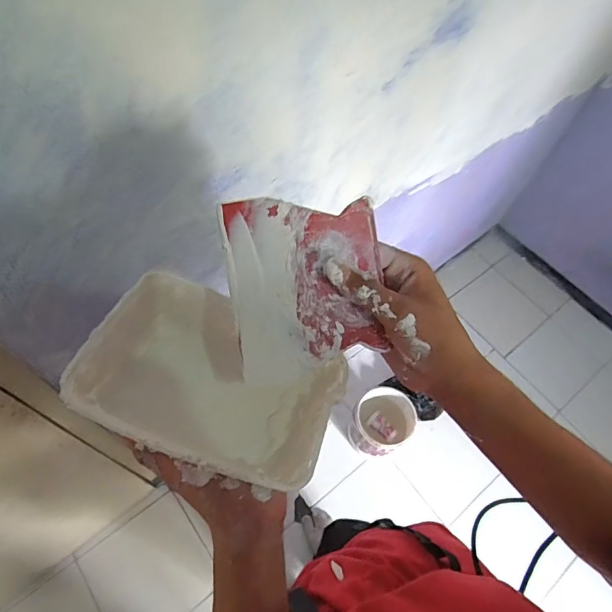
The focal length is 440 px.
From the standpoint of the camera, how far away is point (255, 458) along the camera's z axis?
1.083 ft

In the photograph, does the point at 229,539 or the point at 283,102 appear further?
the point at 283,102

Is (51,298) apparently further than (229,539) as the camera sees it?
Yes

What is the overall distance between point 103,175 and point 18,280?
13.8 centimetres

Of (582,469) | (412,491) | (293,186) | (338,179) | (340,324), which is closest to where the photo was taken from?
(340,324)

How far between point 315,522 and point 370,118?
114.8cm

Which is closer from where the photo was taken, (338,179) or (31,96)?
(31,96)

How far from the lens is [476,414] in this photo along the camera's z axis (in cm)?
31.0

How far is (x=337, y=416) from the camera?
146.8 cm

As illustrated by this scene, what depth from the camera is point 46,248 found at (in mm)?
433

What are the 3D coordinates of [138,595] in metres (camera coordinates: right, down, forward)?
(-0.468, 0.805, 1.215)

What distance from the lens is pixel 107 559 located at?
1.232 meters

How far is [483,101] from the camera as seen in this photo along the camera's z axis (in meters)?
0.885

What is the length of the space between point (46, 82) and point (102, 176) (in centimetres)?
10.1

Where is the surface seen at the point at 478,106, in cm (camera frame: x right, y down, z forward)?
(35.1, -40.5, 88.6)

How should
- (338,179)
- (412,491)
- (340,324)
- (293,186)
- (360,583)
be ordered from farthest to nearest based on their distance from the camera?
(412,491) → (338,179) → (293,186) → (360,583) → (340,324)

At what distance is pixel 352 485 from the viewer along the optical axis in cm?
144.3

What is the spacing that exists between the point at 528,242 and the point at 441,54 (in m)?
1.491

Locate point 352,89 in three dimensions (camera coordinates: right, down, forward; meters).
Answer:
(0.060, -0.279, 0.561)

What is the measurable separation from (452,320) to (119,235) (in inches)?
14.84

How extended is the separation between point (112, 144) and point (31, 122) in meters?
0.068

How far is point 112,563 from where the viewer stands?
122.8cm

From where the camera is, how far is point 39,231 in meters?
0.413
